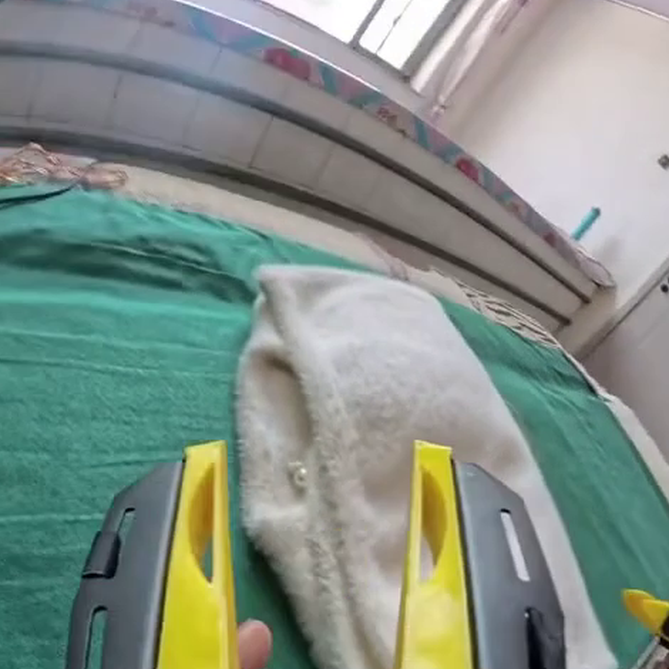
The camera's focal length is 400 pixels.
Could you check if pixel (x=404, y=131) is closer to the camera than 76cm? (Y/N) N.
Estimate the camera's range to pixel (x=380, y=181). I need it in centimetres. 137.2
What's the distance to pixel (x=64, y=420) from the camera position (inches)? 9.4
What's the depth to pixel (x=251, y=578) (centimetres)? 20.9
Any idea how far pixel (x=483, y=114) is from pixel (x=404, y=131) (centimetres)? 259.3
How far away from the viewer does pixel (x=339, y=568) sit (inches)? 8.5
